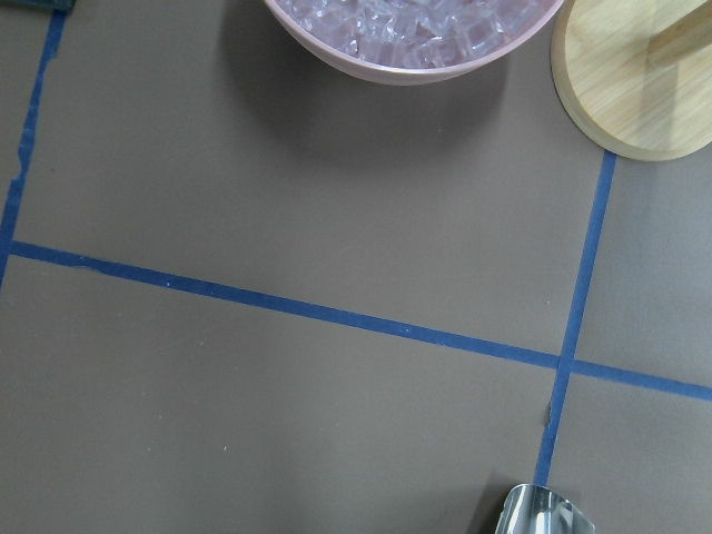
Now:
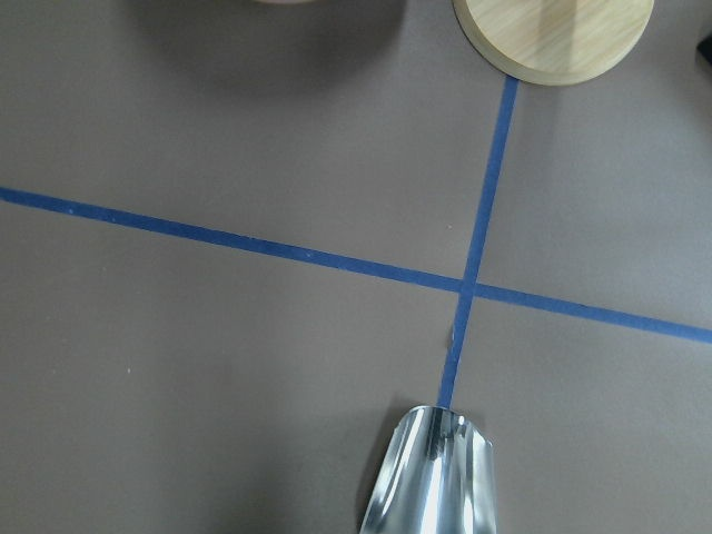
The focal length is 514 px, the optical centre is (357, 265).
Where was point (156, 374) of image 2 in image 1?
[252, 451]
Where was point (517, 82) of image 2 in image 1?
[615, 157]
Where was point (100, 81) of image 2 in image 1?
[200, 152]
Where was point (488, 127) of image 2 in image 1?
[587, 202]
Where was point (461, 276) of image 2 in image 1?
[558, 352]
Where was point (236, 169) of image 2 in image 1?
[336, 243]
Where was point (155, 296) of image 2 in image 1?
[252, 371]
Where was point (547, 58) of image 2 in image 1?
[648, 136]
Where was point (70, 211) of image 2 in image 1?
[167, 284]
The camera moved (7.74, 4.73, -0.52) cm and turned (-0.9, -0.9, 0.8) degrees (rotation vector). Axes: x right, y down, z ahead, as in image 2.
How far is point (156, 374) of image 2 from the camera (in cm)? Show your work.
Same point in image 1: (252, 451)
Lens distortion: small
With the camera's turn undone = (252, 451) rotated by (0.9, 0.9, -0.8) degrees = (263, 443)
Shift in x = 263 - 156 = 107 px
Pixels from centre = 263 - 357 = -94 px
Depth = (focal length * move right - pixels from centre * move ahead) / shift = (514 * 7.74 - (-94) * (-0.52)) / 107 = (3978.36 - 48.88) / 107 = 3929.48 / 107 = 36.7 cm
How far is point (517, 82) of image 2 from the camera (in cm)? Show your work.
Same point in image 1: (615, 157)
Lens distortion: small
With the camera's turn undone = (615, 157) rotated by (0.9, 0.9, -0.8) degrees = (625, 144)
Shift in x = 625 - 517 = 108 px
Pixels from centre = 625 - 357 = 268 px
Depth = (focal length * move right - pixels from centre * move ahead) / shift = (514 * 7.74 - 268 * (-0.52)) / 108 = (3978.36 - (-139.36)) / 108 = 4117.72 / 108 = 38.1 cm
